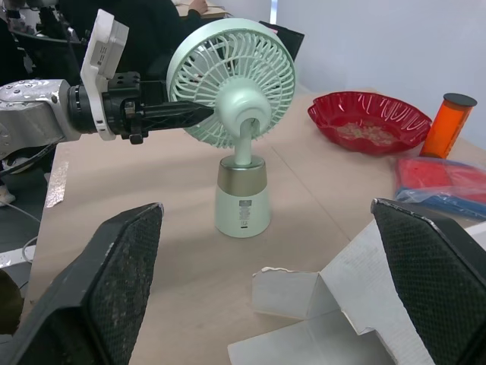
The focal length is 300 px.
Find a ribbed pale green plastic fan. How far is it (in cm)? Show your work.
Position in the image: (228, 49)
Opposite edges: (192, 101), (287, 52)
Span in the image = √((287 − 192)² + (101 − 52)²) = 107 px
Real span ≈ 11.3 cm
Depth = focal length × real span ÷ span in the image = 300 × 11.3 ÷ 107 = 31.7 cm
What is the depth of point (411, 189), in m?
0.426
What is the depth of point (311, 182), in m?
0.480
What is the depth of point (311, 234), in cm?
39.3
